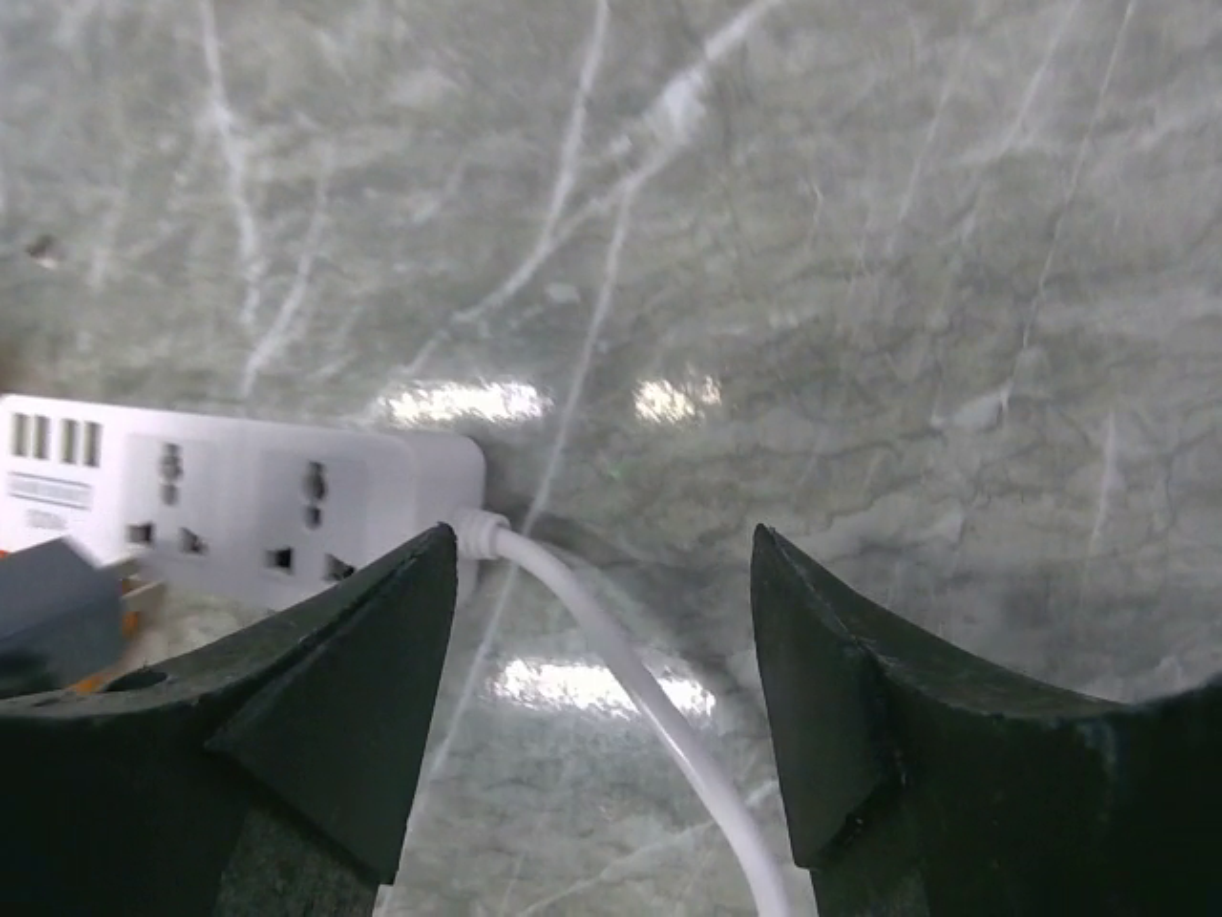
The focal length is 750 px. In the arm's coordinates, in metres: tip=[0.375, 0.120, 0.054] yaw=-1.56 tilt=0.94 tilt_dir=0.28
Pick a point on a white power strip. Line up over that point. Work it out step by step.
White power strip: pixel (249, 511)
Where the gripper would land: (666, 530)
Offset right in the picture ~ -0.103 m
Offset up in the picture ~ 0.004 m
Picture right, in the arm's axes = (cos(yaw), sin(yaw)) = (cos(-1.56), sin(-1.56)) = (0.011, -1.000)
Picture up, in the arm's axes = (-sin(yaw), cos(yaw)) = (1.000, 0.011)
Move = offset right * picture right + offset up * picture up = -0.103 * (0.011, -1.000) + 0.004 * (1.000, 0.011) = (0.003, 0.103) m
Target = tip + move = (0.375, 0.120) + (0.003, 0.103) = (0.378, 0.223) m
Length of the move = sqrt(0.003**2 + 0.103**2) = 0.103 m
Lined up before moving (within 0.02 m)? 0.103 >= 0.02, so no
